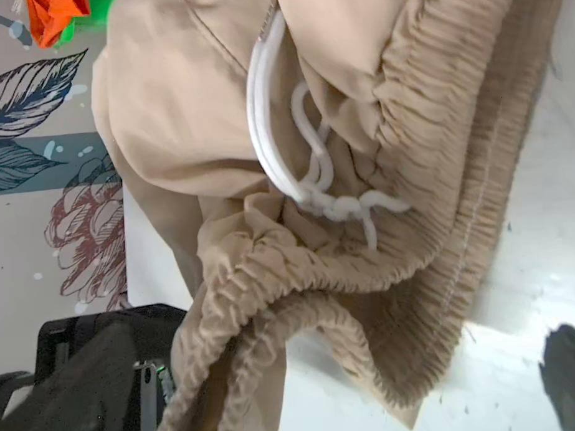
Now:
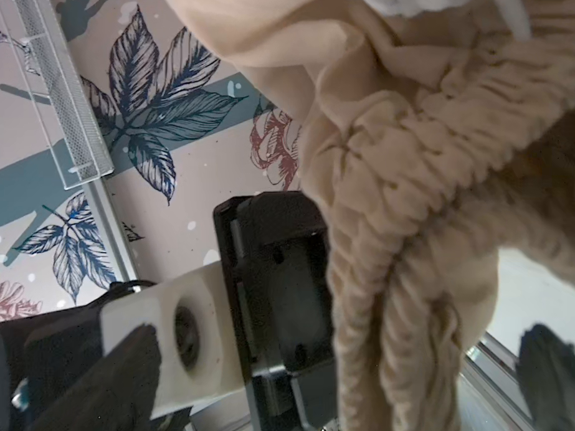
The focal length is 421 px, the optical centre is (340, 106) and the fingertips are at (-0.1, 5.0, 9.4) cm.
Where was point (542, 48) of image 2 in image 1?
[379, 257]
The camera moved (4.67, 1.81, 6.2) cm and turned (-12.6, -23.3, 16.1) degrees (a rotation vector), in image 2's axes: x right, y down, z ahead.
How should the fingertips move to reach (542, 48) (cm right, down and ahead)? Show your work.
In image 1: (379, 257)
Lens distortion: small, but non-square pixels can throw off triangulation
Estimated depth ≈ 8.2 cm
Right of the camera = (x − centre x) × depth ÷ focal length = (542 − 340) × 8.2 ÷ 421 = 3.9 cm
Down from the camera = (y − centre y) × depth ÷ focal length = (48 − 106) × 8.2 ÷ 421 = -1.1 cm
From the fingertips = (right, down, depth) − fingertips = (3.9, -1.1, 8.2) − (-0.1, 5.0, 9.4) = (4.0, -6.1, -1.2) cm
Would closing now pinch that exact spot? no
